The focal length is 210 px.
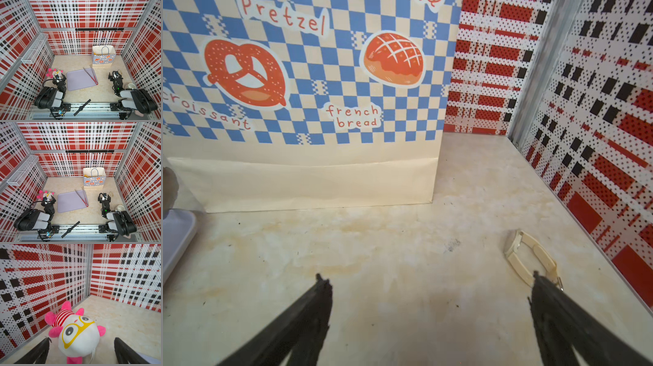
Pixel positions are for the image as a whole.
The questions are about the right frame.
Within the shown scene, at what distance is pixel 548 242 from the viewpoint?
0.254 meters

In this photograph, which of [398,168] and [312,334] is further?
[398,168]

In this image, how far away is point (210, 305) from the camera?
0.200 metres

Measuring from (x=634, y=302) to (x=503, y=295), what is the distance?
5.87 inches

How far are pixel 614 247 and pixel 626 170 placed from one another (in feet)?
0.369

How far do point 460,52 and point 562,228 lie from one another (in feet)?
1.261

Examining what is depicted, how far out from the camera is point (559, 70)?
399 mm

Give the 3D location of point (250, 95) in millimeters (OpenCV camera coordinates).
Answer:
(-132, -69, 188)

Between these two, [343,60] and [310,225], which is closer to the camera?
[343,60]

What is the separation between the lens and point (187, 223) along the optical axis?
249mm

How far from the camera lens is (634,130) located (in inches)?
10.22

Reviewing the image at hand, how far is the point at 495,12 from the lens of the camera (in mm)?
393

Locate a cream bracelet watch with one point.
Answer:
(530, 253)

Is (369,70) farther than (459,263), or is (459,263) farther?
(459,263)

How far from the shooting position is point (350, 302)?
202 mm

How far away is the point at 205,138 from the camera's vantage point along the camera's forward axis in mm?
215

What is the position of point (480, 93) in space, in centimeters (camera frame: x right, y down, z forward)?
(17.9, -20.5, 47.6)

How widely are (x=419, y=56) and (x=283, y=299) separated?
0.243 m
